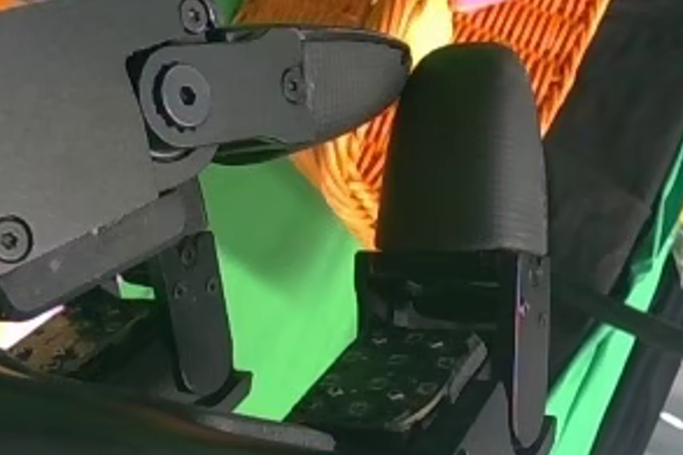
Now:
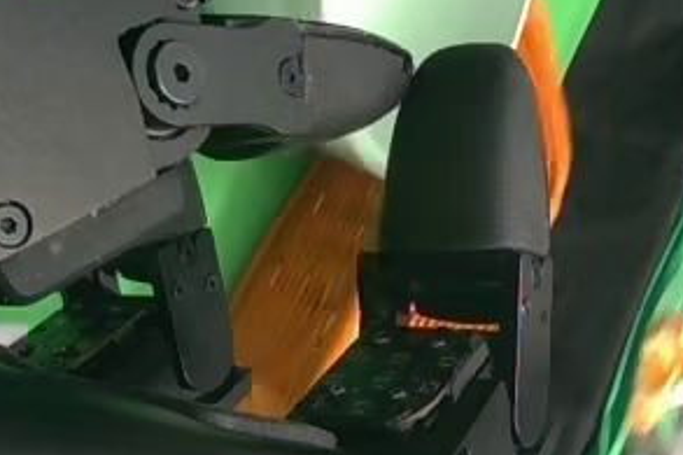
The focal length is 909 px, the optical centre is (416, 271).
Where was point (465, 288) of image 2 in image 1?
moved
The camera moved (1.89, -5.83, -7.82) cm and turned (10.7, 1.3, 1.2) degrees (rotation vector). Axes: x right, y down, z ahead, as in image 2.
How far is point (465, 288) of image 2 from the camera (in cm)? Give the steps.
Same point in image 1: it moved, so can't triangulate
Depth ≈ 15.3 cm
